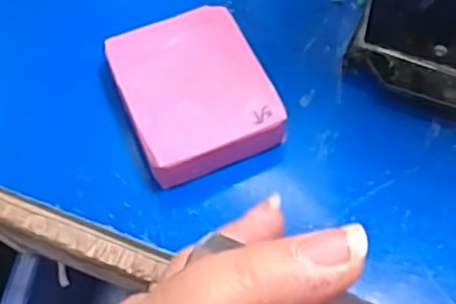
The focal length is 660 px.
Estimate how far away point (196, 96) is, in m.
0.272
